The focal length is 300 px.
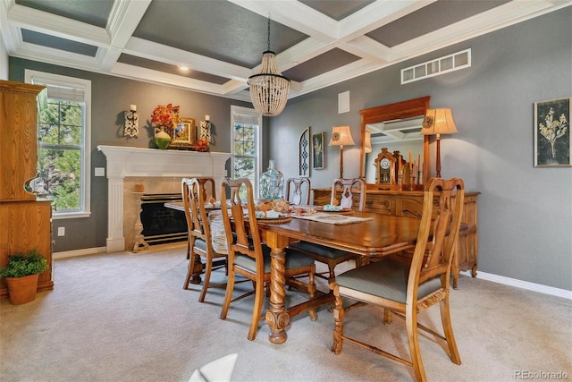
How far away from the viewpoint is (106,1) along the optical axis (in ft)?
9.46

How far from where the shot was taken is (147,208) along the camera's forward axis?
4691 mm

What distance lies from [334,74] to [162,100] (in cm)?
282

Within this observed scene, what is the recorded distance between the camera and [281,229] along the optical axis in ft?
5.78

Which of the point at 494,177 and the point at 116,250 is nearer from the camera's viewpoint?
the point at 494,177

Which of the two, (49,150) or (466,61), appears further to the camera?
(49,150)

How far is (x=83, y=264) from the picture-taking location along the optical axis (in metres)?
3.70

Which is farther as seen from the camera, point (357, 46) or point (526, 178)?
point (357, 46)

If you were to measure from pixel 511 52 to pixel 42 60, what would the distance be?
218 inches

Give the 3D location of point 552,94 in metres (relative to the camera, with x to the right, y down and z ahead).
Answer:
(2.44, -0.88, 2.71)

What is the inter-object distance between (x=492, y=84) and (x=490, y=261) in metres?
1.85

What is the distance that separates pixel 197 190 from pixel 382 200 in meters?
2.13

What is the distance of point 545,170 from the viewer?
2764 mm

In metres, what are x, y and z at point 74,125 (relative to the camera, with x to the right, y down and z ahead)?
(-3.01, -0.93, 4.23)

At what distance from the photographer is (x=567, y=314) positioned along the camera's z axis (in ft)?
7.55

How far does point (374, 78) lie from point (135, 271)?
3.98m

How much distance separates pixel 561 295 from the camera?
8.77ft

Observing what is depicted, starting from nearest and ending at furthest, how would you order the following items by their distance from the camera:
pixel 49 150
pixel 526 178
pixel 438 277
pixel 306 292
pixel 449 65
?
1. pixel 438 277
2. pixel 306 292
3. pixel 526 178
4. pixel 449 65
5. pixel 49 150

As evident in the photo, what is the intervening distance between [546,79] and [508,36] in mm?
588

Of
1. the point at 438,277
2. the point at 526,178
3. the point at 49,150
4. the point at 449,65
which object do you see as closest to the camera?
the point at 438,277

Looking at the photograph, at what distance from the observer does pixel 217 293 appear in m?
2.73

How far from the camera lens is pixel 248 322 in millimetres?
2180

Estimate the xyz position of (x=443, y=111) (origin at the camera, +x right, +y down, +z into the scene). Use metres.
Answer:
(1.73, -0.87, 3.25)
